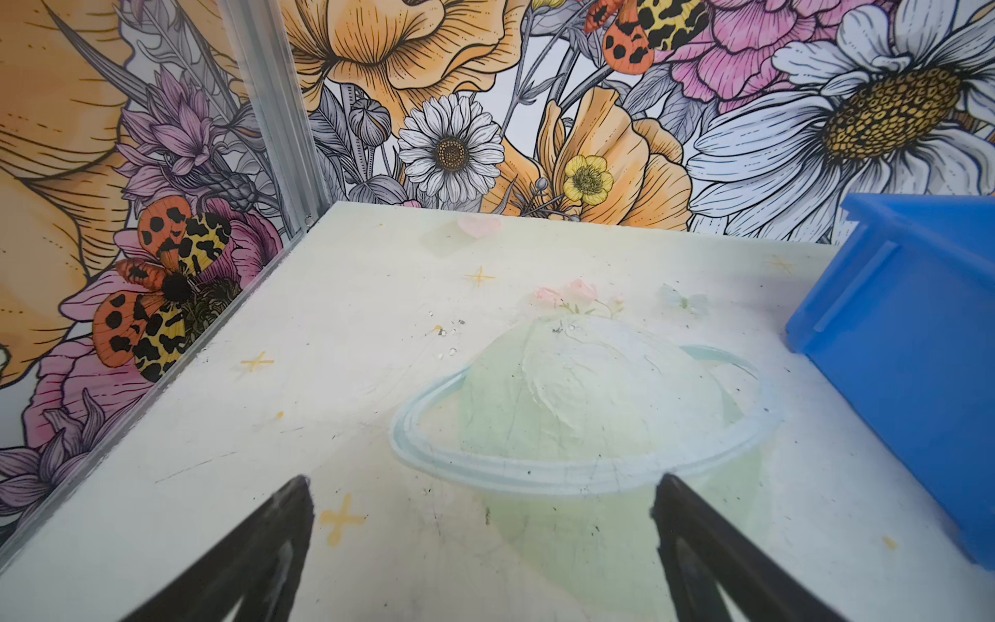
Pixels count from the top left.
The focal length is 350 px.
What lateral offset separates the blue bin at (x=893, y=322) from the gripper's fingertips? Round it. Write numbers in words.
Right twenty-six centimetres

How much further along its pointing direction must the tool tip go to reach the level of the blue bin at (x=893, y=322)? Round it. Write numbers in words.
Twelve centimetres

